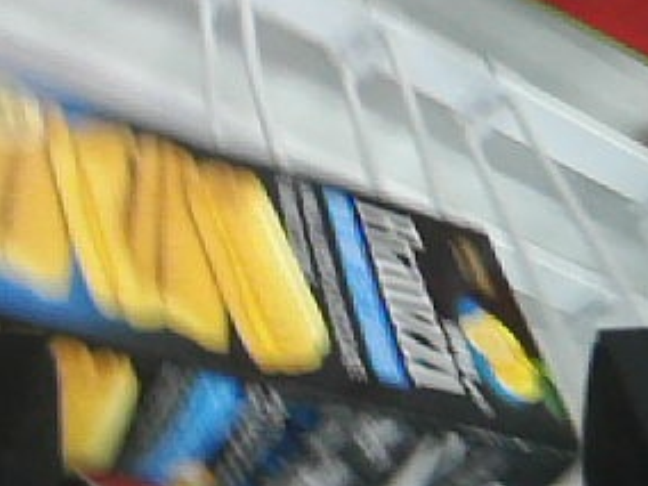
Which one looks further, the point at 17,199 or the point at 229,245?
the point at 229,245

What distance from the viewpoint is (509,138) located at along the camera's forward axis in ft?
2.013

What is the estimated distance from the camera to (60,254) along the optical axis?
8.94 inches

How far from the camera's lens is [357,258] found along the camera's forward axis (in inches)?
11.05

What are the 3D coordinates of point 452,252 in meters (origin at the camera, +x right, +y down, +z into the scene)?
(0.035, 0.003, 0.304)

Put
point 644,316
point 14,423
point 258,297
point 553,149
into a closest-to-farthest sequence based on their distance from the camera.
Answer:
point 14,423 → point 258,297 → point 553,149 → point 644,316

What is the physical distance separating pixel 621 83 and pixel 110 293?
18.41 inches

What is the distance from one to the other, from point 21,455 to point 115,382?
0.111 metres

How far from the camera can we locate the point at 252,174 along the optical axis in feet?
0.947

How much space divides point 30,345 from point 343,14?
446mm

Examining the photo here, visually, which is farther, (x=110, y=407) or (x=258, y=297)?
(x=258, y=297)

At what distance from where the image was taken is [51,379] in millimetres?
113

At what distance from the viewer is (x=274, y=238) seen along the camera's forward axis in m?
0.271

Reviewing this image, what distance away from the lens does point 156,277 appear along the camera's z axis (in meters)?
0.237

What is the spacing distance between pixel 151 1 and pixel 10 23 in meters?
0.069

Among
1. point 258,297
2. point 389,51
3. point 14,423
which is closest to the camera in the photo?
point 14,423

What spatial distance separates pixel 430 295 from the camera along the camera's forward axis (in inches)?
11.15

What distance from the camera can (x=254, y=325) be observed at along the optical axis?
24.3 cm

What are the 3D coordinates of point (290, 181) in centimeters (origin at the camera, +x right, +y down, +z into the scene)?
(-0.9, -1.6, 29.4)

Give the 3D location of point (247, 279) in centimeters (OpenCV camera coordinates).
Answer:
(-1.7, 0.8, 25.4)

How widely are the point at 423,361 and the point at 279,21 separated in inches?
12.19

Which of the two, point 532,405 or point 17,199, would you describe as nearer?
point 17,199

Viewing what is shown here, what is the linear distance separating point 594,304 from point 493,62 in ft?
0.704
